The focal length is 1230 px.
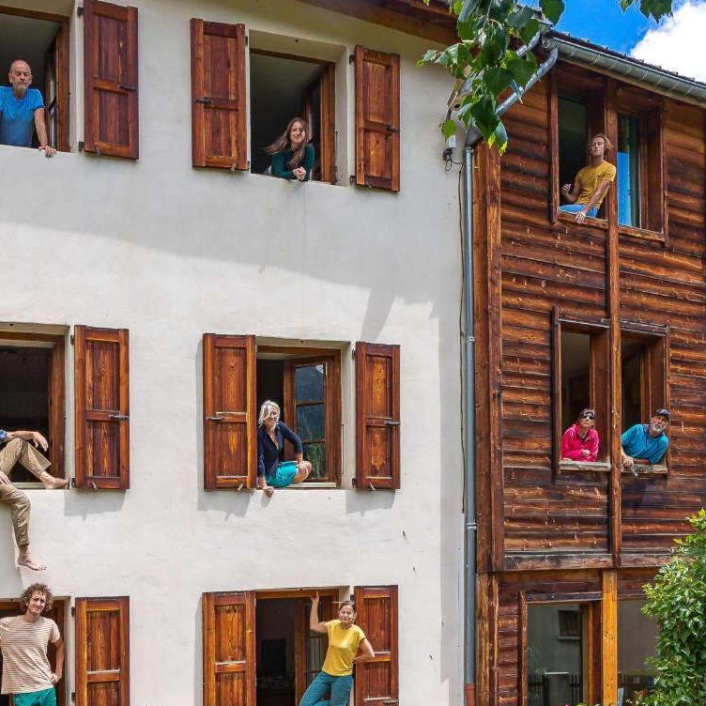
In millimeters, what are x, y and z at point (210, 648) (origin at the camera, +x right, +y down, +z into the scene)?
(-1270, 2637, 10888)

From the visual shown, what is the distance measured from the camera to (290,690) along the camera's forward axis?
12656 mm

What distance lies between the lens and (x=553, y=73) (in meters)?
13.7

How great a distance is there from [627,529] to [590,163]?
4.17 metres

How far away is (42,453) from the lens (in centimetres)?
1091

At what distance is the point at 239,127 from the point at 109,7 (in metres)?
1.58

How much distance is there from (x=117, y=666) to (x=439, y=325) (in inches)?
183

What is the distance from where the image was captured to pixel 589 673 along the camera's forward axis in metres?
13.4

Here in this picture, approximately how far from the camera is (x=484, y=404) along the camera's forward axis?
41.5 feet

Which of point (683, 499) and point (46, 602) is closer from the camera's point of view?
point (46, 602)

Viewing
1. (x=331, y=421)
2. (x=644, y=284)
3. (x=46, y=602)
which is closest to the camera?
(x=46, y=602)

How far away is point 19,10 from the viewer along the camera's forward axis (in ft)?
36.3

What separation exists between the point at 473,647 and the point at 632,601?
3429mm

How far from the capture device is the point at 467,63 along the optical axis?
19.3ft

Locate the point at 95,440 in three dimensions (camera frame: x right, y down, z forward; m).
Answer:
(-2.24, 0.76, 10.63)

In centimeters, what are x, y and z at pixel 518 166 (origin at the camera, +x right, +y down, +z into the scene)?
(179, -201, 1330)

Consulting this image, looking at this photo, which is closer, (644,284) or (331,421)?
(331,421)

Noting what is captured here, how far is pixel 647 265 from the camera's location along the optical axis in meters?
14.5

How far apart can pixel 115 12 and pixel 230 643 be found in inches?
227

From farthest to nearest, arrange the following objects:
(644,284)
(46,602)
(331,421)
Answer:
(644,284), (331,421), (46,602)

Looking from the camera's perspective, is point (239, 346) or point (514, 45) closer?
point (239, 346)

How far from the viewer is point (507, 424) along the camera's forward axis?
42.1 feet

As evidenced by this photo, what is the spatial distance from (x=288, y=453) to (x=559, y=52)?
16.7 feet
